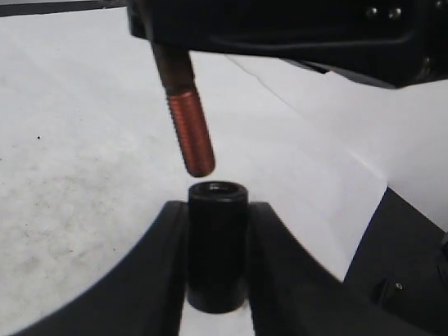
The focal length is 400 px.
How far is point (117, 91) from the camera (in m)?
0.588
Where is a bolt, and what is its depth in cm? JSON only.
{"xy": [187, 118], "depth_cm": 11.4}
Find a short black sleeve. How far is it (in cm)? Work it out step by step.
Position in the image: (217, 257)
Opposite edges: (218, 181), (218, 313)
Apparent span = 313 - 181 = 132 px
True span ≈ 3.4 cm
Distance = focal length · true span / apparent span = 400 · 3.4 / 132 = 10.3 cm
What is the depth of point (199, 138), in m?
0.117
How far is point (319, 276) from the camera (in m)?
0.078
